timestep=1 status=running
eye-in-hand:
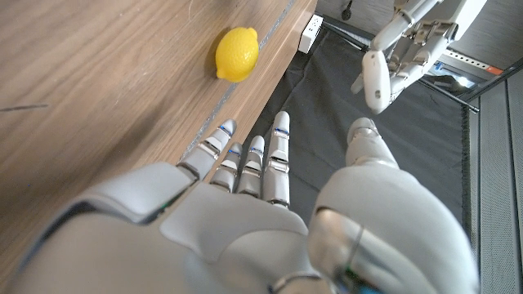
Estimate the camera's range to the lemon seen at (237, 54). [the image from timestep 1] approx. 9.8 inches
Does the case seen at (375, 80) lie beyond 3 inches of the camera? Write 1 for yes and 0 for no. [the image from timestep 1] 1
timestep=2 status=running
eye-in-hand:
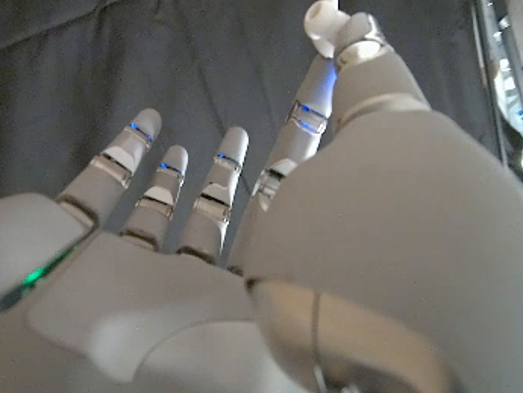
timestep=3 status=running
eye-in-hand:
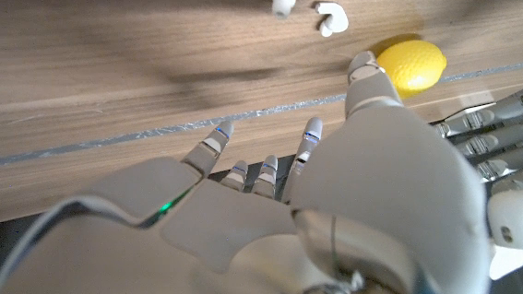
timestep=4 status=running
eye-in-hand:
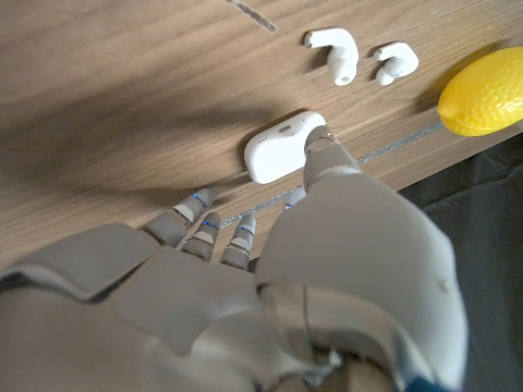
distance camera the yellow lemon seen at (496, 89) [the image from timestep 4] approx. 7.7 inches
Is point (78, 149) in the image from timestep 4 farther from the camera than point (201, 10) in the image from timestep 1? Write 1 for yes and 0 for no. 0
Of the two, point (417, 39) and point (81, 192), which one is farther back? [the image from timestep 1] point (417, 39)
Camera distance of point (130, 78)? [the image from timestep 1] approx. 6.6 inches
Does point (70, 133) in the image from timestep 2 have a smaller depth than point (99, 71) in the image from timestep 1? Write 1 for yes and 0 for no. 0
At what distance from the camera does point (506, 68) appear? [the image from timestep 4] approx. 7.6 inches
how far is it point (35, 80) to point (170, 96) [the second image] approx. 7.4 inches
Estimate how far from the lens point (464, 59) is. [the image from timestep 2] approx. 35.8 inches
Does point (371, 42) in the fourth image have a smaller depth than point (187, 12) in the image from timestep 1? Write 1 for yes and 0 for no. 1
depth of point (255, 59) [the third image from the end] approx. 23.1 inches
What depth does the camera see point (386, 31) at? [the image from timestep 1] approx. 7.0 inches
